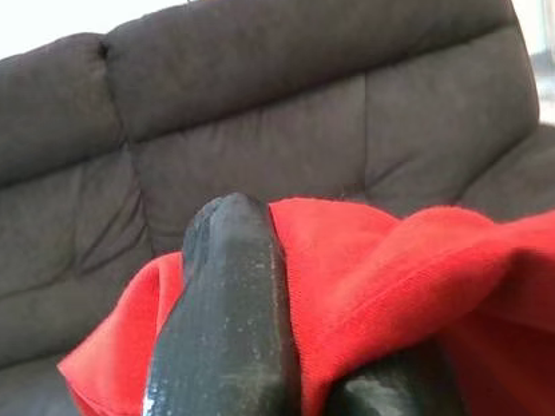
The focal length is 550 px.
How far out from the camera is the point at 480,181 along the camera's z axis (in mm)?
896

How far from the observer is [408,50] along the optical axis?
2.944ft

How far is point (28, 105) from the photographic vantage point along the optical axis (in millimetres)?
885

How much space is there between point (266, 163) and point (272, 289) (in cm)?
84.5

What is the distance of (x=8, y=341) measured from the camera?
3.011 ft

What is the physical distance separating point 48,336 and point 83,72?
1.492ft

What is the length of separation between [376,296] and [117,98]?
0.913 metres

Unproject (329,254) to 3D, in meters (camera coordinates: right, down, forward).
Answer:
(0.006, 0.006, 0.070)

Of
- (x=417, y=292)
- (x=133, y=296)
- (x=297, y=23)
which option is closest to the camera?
(x=417, y=292)

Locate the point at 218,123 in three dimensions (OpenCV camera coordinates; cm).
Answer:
(-10.1, -14.4, 91.4)

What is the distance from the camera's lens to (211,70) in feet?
2.855

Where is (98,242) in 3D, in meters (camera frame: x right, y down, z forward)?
(-0.310, 0.059, 0.925)

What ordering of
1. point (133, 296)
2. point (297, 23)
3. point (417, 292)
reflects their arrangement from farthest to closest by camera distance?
point (297, 23) > point (133, 296) > point (417, 292)

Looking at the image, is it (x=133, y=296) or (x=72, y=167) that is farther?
(x=72, y=167)

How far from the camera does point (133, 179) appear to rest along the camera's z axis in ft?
3.076

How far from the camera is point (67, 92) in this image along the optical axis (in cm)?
88.9

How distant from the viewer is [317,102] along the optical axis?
2.973 ft

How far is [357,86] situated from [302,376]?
2.910 feet

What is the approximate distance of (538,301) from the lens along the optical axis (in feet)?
0.208

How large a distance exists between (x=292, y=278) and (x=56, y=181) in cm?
95.2

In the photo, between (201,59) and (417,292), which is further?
(201,59)

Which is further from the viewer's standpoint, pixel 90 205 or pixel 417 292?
pixel 90 205

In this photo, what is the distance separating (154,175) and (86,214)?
0.137 m
